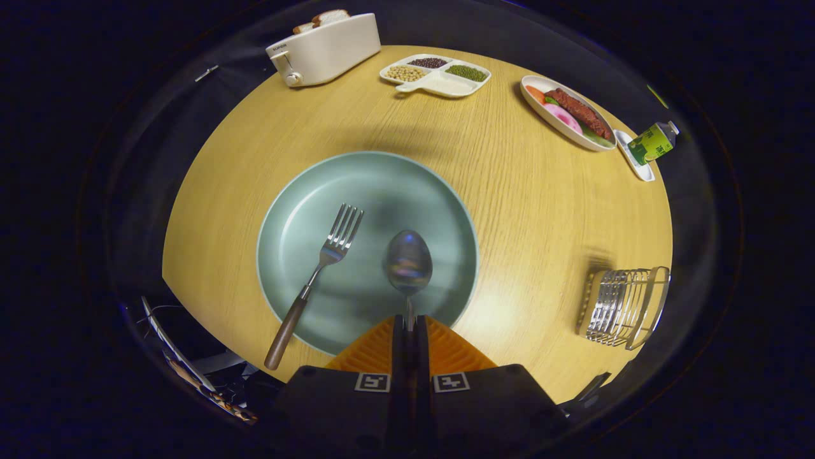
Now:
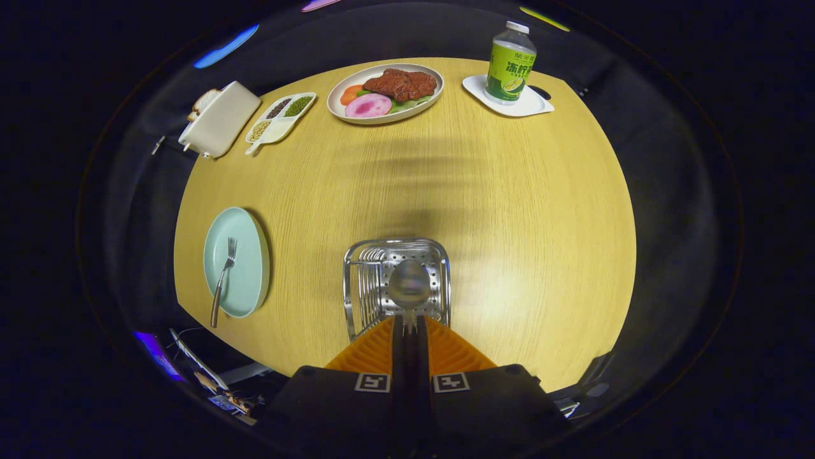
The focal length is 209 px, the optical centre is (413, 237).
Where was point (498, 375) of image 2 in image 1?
on the gripper
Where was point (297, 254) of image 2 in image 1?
[510, 261]
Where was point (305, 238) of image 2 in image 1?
[523, 242]
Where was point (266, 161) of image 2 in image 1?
[430, 114]
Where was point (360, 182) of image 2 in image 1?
[576, 197]
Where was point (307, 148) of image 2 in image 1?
[504, 127]
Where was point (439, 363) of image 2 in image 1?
on the gripper
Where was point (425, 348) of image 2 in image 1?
on the gripper
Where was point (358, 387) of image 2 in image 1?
on the gripper
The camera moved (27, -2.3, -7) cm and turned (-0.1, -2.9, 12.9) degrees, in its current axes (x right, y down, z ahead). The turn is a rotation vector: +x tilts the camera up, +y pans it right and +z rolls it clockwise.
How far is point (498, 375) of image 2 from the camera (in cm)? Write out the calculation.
In image 1: it moves with the camera, so can't triangulate
Depth ~ 6.0 cm
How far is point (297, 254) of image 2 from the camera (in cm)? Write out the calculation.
In image 1: (510, 261)
Lens distortion: too large to triangulate
Depth ~ 25.8 cm
